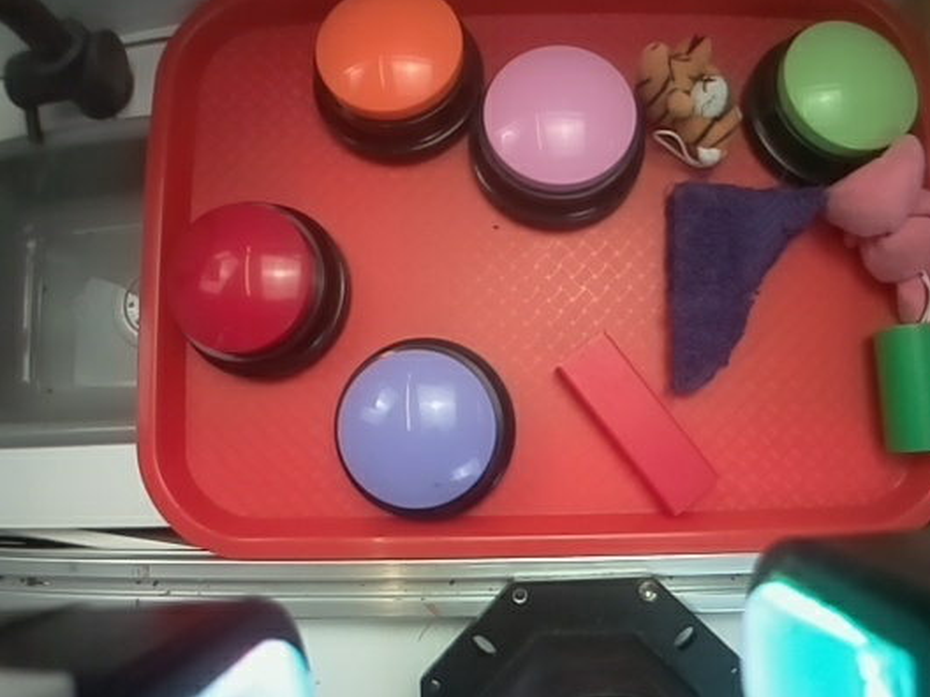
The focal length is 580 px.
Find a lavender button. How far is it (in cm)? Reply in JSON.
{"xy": [423, 423], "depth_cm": 24.9}
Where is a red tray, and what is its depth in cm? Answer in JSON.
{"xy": [194, 472], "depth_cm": 28.3}
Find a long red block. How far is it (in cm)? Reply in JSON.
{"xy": [636, 423], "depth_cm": 27.1}
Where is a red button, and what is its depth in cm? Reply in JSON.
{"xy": [250, 282], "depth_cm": 25.2}
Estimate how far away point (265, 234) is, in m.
0.254
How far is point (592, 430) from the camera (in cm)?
28.5
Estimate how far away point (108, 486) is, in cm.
28.5
